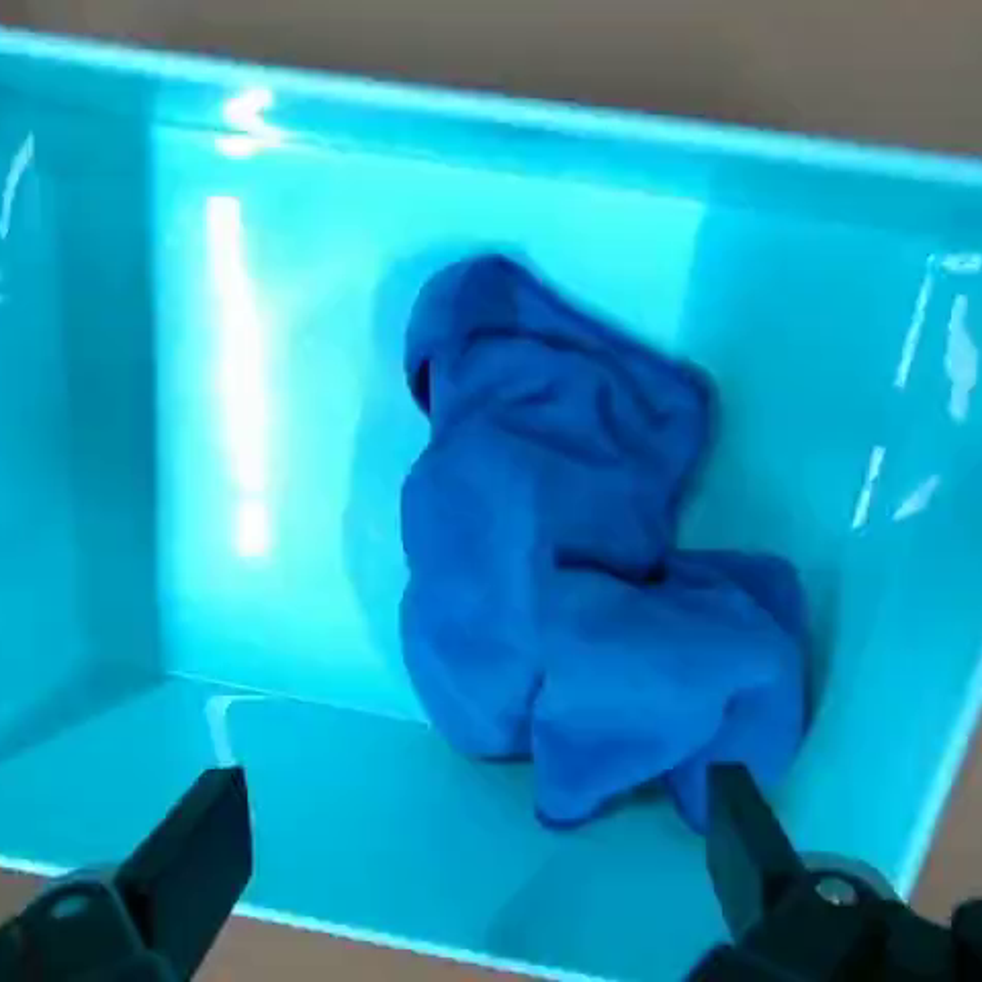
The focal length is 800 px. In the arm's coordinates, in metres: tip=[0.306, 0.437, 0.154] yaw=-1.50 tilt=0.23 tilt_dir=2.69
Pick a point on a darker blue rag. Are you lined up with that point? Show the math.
Darker blue rag: at (604, 653)
Going straight down, the gripper lands at: (530, 599)
Offset right in the image: about 0.022 m
Offset up in the image: about -0.020 m
Image right, in the arm's axes = (cos(yaw), sin(yaw)) = (cos(-1.50), sin(-1.50)) = (0.071, -0.997)
Image up, in the arm's axes = (-sin(yaw), cos(yaw)) = (0.997, 0.071)
Move = offset right * image right + offset up * image up = 0.022 * (0.071, -0.997) + (-0.020) * (0.997, 0.071) = (-0.018, -0.023) m
Target = tip + move = (0.306, 0.437) + (-0.018, -0.023) = (0.288, 0.414) m
Length of the move = sqrt((-0.018)^2 + (-0.023)^2) = 0.029 m
Lined up (within 0.02 m)? 0.029 >= 0.02, so no
